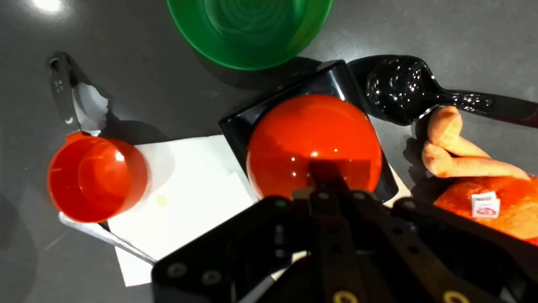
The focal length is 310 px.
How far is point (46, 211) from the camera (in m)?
0.314
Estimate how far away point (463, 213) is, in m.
0.250
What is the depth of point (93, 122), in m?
0.282
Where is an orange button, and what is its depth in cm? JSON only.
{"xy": [309, 135], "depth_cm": 17.6}
